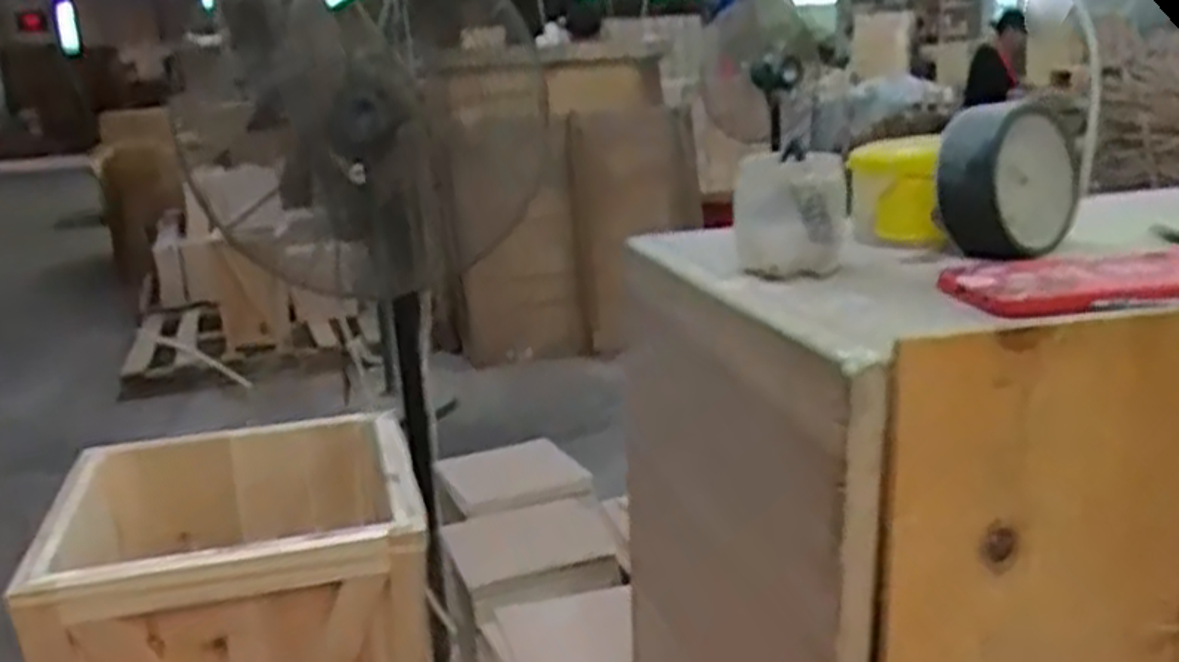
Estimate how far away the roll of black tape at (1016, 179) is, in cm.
65.5
